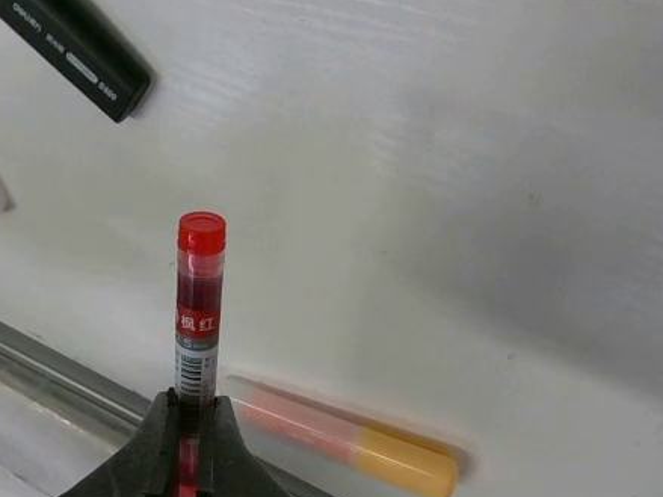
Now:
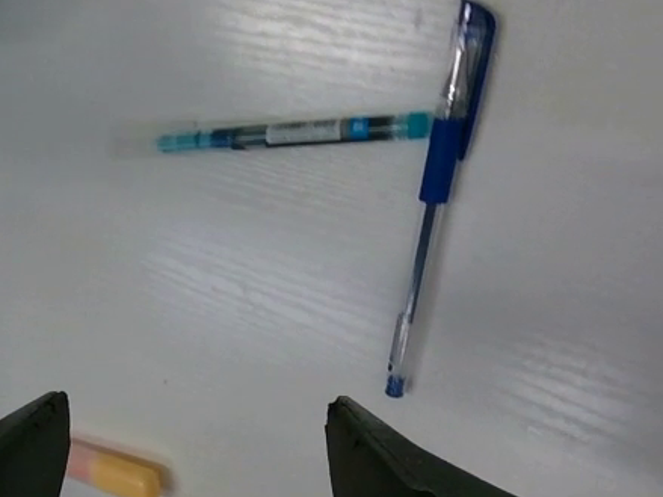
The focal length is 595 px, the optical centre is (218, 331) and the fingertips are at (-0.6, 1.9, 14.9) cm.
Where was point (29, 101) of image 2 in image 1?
out of view
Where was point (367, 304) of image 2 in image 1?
out of view
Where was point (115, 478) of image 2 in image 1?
[391, 464]
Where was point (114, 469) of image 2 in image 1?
[389, 452]
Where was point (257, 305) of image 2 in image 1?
out of view
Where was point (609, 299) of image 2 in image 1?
out of view
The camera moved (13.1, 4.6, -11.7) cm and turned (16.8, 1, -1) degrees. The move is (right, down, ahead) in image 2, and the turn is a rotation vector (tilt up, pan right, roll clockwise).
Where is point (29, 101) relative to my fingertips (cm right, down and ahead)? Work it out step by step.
In image 1: out of view, so can't triangulate
Estimated depth: about 29.5 cm
Right of the camera: about -9.5 cm
Down from the camera: about -11.5 cm
Offset = (right, down, depth) - fingertips = (-9.5, -11.5, 29.5) - (-0.6, 1.9, 14.9) = (-8.9, -13.4, 14.6) cm
Between the fingers? no
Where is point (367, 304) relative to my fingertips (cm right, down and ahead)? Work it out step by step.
In image 1: out of view, so can't triangulate
Estimated depth: about 25.0 cm
Right of the camera = (x - centre x) * depth / focal length = (367 - 218) * 25.0 / 595 = 6.3 cm
Down from the camera = (y - centre y) * depth / focal length = (304 - 331) * 25.0 / 595 = -1.1 cm
Offset = (right, down, depth) - fingertips = (6.3, -1.1, 25.0) - (-0.6, 1.9, 14.9) = (6.9, -3.0, 10.1) cm
Between the fingers? no
